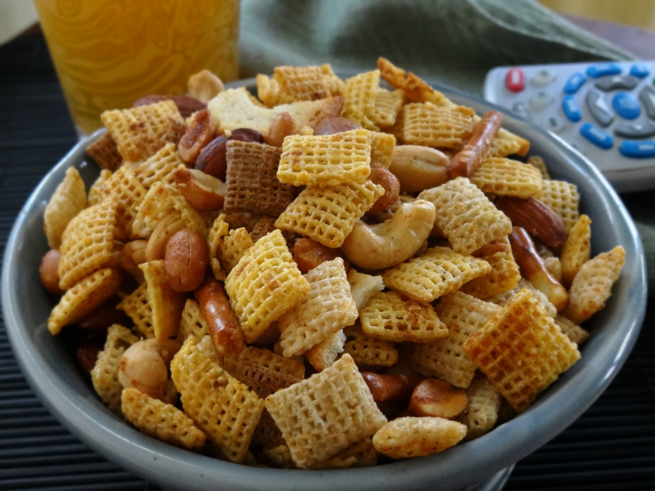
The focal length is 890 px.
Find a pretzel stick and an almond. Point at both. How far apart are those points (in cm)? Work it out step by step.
Pretzel stick: pixel (476, 146), depth ≈ 21.7 cm
Almond: pixel (534, 219), depth ≈ 21.2 cm
Difference across the image ≈ 2.2 cm
Depth difference = 21.7 - 21.2 = 0.5 cm
Distance = √(difference across the image² + depth difference²) = √(2.2² + 0.5²) = 2.3 cm
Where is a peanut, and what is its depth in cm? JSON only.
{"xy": [185, 260], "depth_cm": 19.1}
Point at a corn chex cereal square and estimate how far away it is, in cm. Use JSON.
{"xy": [521, 350], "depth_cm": 18.1}
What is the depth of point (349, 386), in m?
0.173
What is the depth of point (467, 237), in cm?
19.5
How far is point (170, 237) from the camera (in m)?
0.198
